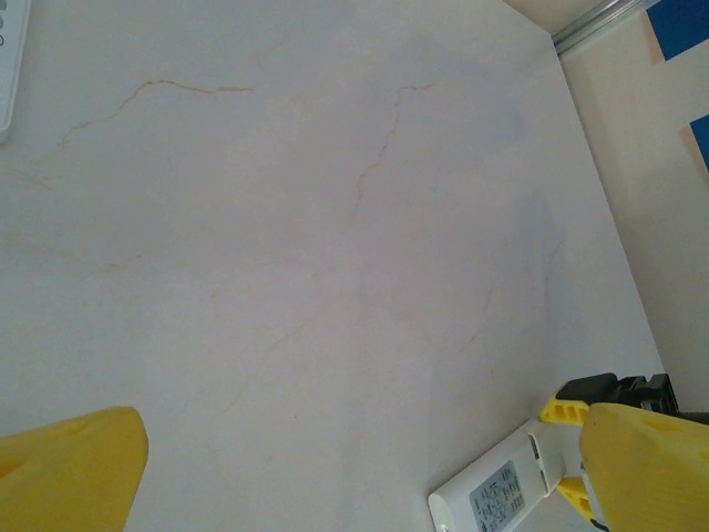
If the white remote control seen at (18, 24) were stacked directly on top of the grey sticker seen at (495, 499), which way would the white remote control seen at (18, 24) have to shift sideways in the image: right or left?
right
A hand reaching in from which edge of the photo is more likely to knock the grey sticker seen at (495, 499), right or left?
right
In image coordinates where y increases downward, which object has the smaller y value: the white remote control seen at (18, 24) or the grey sticker seen at (495, 499)?
the white remote control
Flicking between left and right images of a stereo camera here, which would appear to jump less: the grey sticker seen at (495, 499) or the white remote control seen at (18, 24)?
the grey sticker
